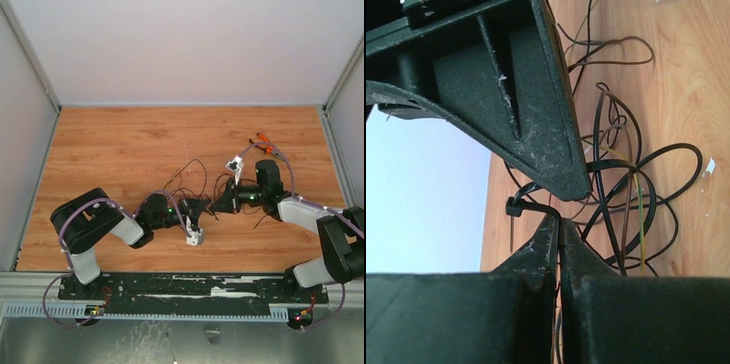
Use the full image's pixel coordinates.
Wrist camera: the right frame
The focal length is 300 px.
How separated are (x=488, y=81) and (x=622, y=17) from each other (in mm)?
222

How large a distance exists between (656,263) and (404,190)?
57.7 cm

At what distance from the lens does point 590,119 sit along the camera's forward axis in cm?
30.6

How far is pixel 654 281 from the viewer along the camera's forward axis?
3.4 centimetres

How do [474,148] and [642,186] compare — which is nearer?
[642,186]

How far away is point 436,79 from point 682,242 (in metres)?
0.160

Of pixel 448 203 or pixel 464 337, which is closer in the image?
pixel 464 337

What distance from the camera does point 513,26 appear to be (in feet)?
0.400

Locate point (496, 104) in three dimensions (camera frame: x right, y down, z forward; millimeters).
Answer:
(-22, -33, 126)

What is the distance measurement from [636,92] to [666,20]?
0.190 feet

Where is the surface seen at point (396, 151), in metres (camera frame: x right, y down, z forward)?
(-0.328, -0.066, 0.651)

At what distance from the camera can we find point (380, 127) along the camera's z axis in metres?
0.654

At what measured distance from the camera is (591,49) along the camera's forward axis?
1.090 feet

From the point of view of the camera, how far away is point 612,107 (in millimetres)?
272

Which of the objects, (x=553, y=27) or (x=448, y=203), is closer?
(x=553, y=27)

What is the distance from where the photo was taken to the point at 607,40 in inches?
11.94

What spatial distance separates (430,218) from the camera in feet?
2.076
